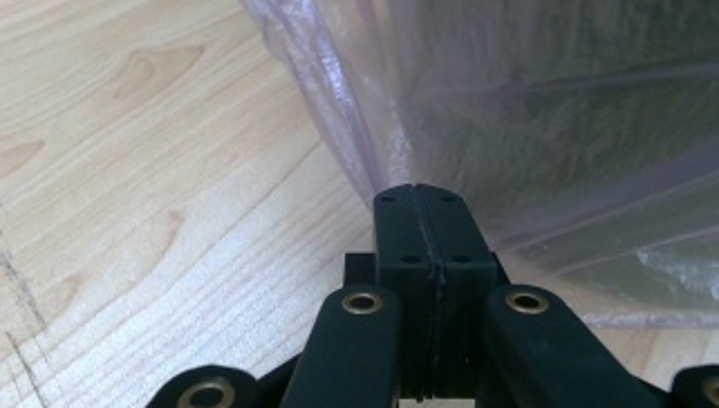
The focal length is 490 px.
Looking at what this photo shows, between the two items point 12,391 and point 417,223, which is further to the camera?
point 12,391

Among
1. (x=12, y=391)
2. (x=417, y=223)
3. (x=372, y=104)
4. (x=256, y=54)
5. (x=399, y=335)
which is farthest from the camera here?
(x=256, y=54)

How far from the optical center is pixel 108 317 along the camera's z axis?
0.13m

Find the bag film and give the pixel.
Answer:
(350, 122)

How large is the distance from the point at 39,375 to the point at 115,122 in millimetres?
87

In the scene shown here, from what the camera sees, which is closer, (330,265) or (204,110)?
(330,265)

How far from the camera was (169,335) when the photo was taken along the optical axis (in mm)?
131

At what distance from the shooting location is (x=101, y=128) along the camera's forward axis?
6.77 inches

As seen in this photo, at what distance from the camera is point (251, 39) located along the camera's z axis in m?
0.19

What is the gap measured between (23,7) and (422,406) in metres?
0.23

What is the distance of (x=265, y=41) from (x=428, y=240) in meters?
0.13

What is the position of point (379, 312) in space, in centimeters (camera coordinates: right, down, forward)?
(0.3, 1.7, 7.4)

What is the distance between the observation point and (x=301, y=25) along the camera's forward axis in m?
0.19

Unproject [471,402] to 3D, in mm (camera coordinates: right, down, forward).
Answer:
(28, 49, 117)

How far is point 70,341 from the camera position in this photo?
131 mm

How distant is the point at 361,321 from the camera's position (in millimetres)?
72

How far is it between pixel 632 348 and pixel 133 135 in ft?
0.53

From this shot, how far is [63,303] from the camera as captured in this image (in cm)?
13.7
